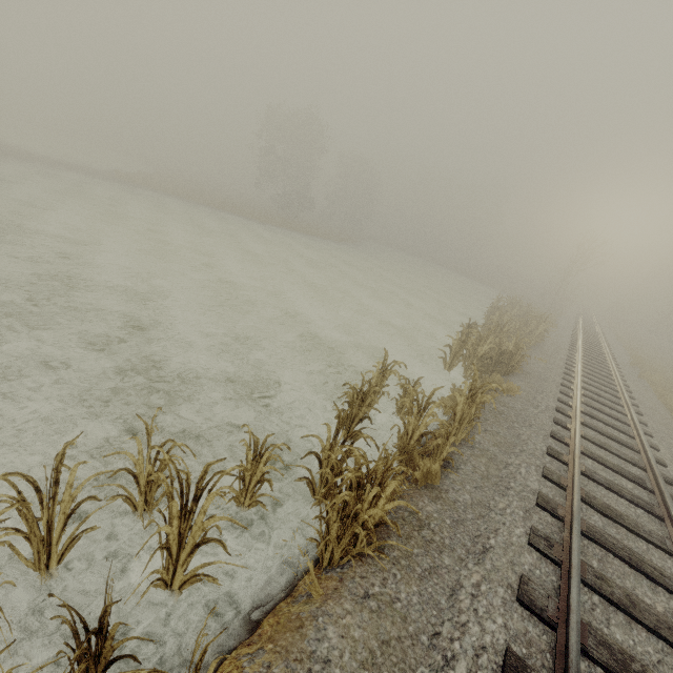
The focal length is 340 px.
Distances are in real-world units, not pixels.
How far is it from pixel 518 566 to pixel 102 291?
11.1m

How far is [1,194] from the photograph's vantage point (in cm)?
1503

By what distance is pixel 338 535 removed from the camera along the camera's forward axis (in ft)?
12.5

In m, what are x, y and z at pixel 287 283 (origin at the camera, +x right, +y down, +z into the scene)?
(-2.43, -2.64, 16.70)

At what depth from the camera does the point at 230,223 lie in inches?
1099

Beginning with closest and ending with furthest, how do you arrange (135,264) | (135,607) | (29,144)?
(135,607) < (135,264) < (29,144)

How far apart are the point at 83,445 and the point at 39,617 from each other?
2.24 m

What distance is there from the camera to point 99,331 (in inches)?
301

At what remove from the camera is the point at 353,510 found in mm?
3486

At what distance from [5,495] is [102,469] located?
203 cm

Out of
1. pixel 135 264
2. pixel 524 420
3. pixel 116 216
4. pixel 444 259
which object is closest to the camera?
pixel 524 420

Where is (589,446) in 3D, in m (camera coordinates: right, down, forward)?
(5.90, 2.56, 7.84)

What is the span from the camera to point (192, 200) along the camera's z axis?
3303cm

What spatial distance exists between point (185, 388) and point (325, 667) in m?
5.23

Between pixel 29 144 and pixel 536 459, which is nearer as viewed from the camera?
pixel 536 459

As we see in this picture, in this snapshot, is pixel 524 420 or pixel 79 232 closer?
pixel 524 420

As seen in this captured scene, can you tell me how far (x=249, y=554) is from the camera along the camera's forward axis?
13.8ft

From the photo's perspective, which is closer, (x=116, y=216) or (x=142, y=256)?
(x=142, y=256)

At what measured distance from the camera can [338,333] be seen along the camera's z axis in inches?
487

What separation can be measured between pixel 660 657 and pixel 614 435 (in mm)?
6474

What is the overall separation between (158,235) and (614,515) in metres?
20.0
